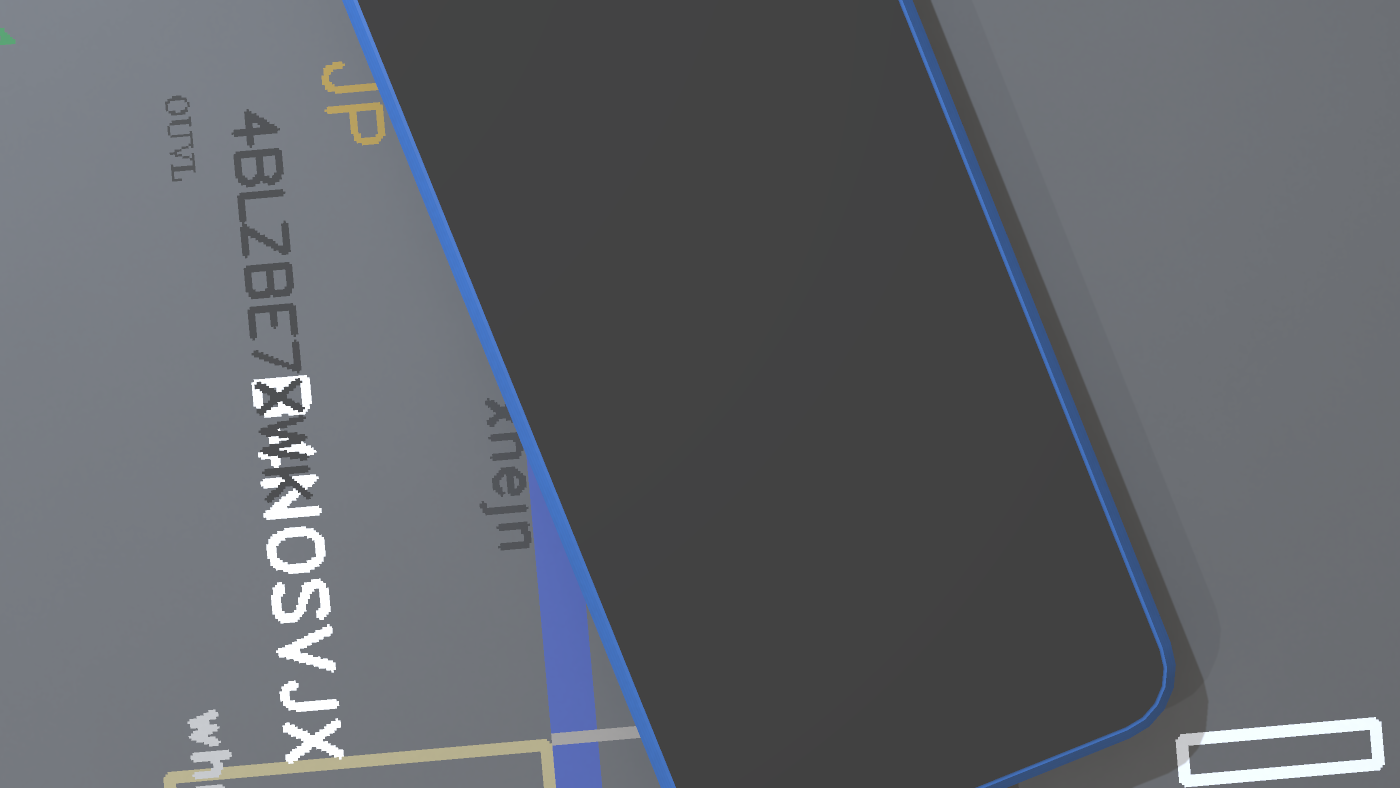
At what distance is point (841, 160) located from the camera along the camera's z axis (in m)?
0.228

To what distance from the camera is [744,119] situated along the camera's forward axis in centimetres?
22.8

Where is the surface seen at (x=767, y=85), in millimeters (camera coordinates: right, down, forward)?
(9, -40, 228)

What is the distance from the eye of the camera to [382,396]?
9.31 inches

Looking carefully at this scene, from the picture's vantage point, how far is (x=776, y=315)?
22.8 cm

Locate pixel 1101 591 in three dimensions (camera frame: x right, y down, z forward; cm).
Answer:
(5.2, 2.5, 22.8)

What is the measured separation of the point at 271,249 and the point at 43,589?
0.055 metres

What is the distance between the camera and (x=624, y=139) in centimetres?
22.8

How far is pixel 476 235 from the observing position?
228mm

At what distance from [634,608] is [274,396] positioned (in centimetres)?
5.6

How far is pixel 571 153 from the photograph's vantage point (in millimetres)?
228

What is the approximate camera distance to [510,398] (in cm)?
22.9

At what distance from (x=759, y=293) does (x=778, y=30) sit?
3.4 cm

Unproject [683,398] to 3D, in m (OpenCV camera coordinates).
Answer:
(-0.002, 0.001, 0.228)

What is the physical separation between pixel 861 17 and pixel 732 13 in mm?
17

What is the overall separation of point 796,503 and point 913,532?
0.016 m

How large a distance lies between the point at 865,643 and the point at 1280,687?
57 millimetres

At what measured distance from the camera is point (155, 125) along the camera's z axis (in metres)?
0.236
